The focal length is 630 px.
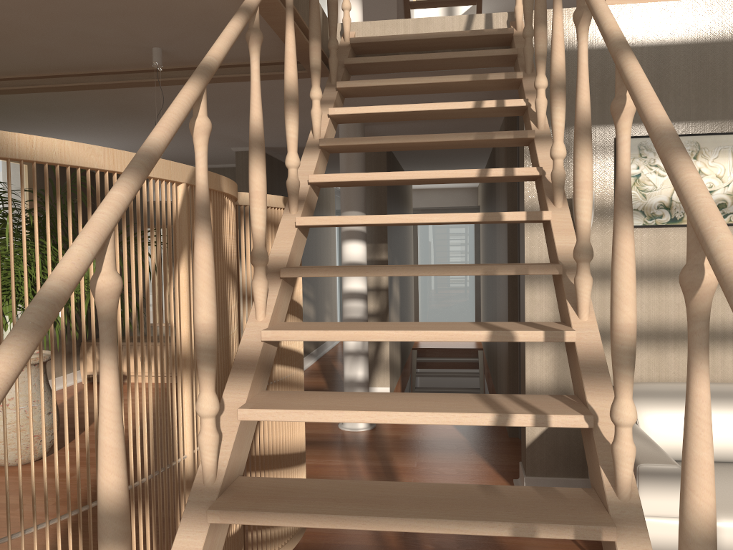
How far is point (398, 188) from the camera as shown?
7.10 meters

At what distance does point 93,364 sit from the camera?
1386mm

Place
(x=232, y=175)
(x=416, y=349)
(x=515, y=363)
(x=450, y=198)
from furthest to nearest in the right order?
(x=450, y=198) → (x=416, y=349) → (x=232, y=175) → (x=515, y=363)

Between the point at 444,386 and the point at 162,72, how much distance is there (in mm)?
8328

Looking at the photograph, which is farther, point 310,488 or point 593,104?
point 593,104

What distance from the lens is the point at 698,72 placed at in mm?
3363

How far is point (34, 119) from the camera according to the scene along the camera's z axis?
4.65 metres

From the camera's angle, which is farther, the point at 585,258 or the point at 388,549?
the point at 388,549

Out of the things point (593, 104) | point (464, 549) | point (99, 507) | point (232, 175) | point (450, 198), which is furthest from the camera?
point (450, 198)

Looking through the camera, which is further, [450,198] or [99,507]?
[450,198]

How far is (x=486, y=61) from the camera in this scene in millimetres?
3201

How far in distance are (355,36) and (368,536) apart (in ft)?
8.79

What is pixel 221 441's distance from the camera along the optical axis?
5.15ft

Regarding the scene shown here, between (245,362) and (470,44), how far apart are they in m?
2.42

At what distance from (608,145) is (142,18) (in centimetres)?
244

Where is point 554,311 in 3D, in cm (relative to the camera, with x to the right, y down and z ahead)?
(104, 20, 352)

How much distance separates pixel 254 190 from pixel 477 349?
24.5ft

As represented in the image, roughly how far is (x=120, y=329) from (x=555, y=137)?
1.51 meters

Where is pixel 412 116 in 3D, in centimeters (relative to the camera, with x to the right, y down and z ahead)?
(21, -71, 286)

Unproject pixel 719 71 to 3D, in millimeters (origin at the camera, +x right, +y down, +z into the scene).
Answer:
(1861, -1071, 3350)

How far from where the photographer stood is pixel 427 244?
10.5 metres

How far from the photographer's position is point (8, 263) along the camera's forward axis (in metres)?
4.12

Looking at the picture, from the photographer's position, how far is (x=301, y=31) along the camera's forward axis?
289cm
